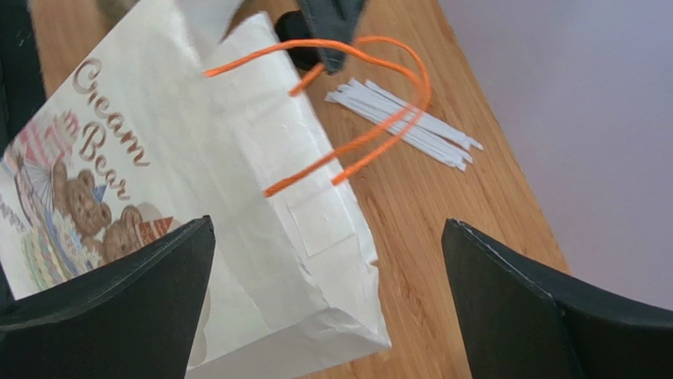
is point <7, 60> closer than 0.2m to the camera
Write 1 for yes and 0 for no.
0

Which sits closer to the camera, point <473, 54> or point <477, 337>, in this frame?
Point <477, 337>

nearer the camera? point <492, 193> or point <110, 15>
Point <110, 15>

What distance is point <373, 89> from the camera at?
0.690m

How far does the camera sit from point <550, 229>?
0.762m

what's the real distance point <550, 229> to point <373, 89>
0.392m

What's the 3D distance point <477, 337> to point <7, 60>?
0.556m

How far does point <492, 193> sit from point <473, 54>?
0.284m

